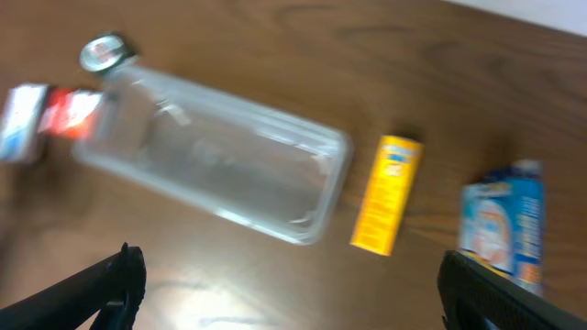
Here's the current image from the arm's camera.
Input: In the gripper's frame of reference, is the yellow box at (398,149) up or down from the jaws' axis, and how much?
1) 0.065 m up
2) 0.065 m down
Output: 2
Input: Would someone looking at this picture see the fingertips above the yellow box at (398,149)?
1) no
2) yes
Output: 1
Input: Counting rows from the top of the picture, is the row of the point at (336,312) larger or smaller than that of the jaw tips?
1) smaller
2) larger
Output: 2
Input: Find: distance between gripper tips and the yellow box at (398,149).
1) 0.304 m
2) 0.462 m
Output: 1
